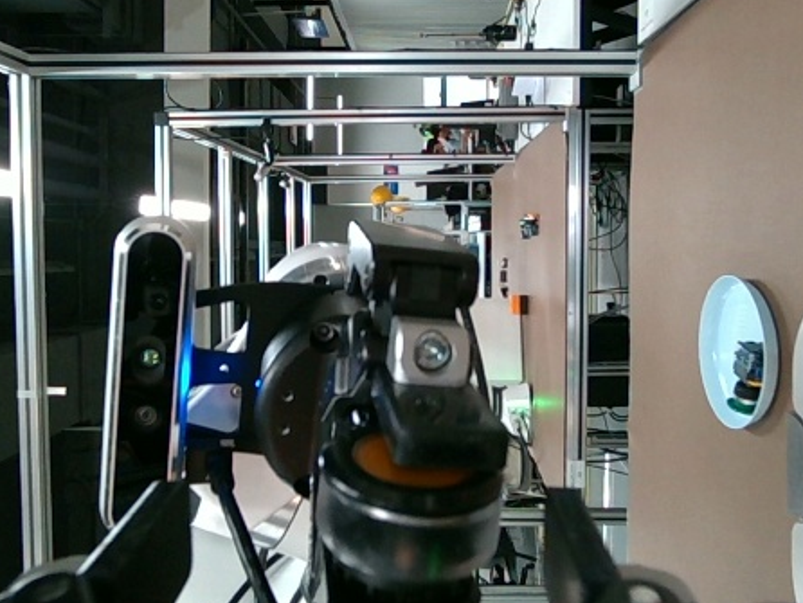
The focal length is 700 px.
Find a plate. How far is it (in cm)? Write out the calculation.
Position in the image: (739, 348)
Opposite edges: (739, 278), (739, 427)
Size in the image = 427 − 278 = 149 px
True size ≈ 17.9 cm
Distance from the camera = focal length × true size ÷ size in the image = 700 × 17.9 ÷ 149 = 84.1 cm
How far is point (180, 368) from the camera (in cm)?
24.8
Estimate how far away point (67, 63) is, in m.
1.367
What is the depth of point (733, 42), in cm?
89.1
